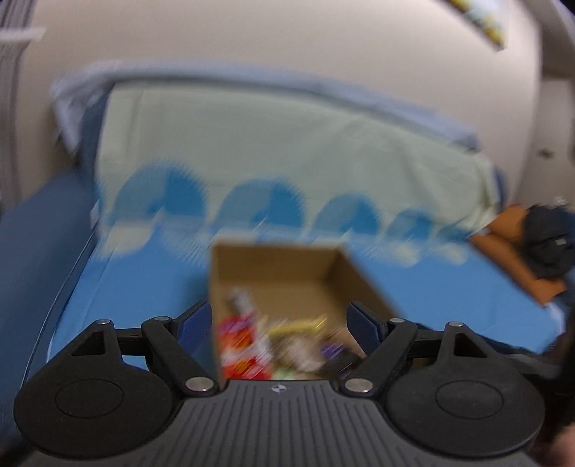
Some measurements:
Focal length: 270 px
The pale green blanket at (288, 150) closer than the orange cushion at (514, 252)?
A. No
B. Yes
B
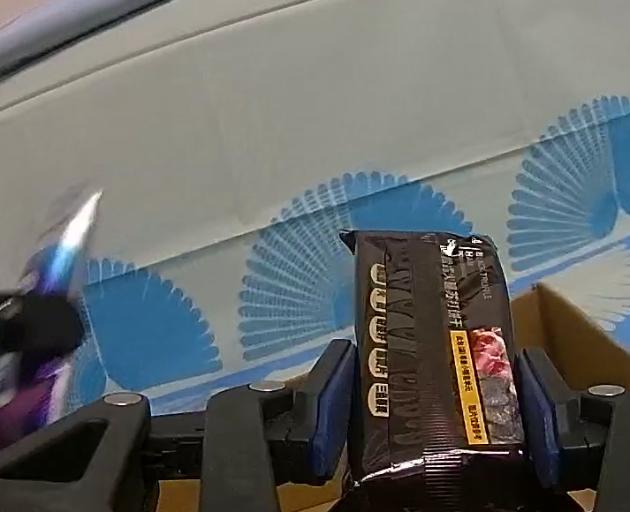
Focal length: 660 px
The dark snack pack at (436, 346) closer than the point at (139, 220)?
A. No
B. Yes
B
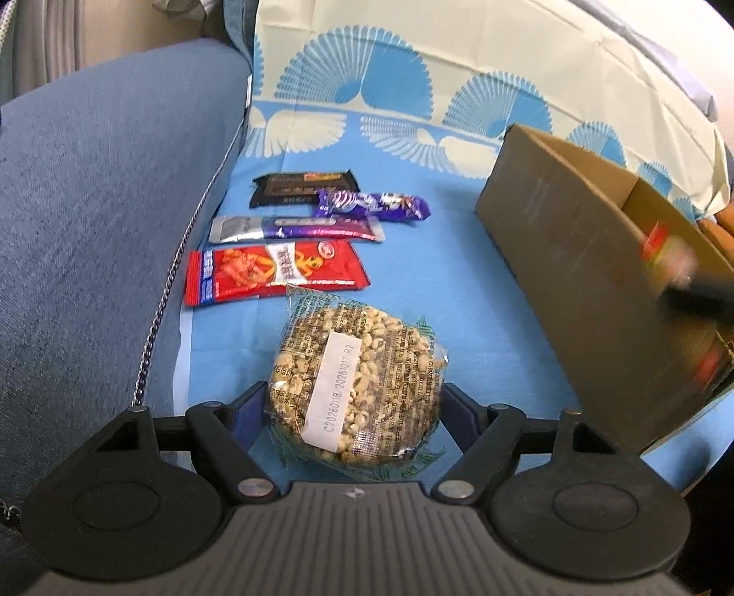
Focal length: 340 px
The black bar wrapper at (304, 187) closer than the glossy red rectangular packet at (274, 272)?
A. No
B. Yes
A
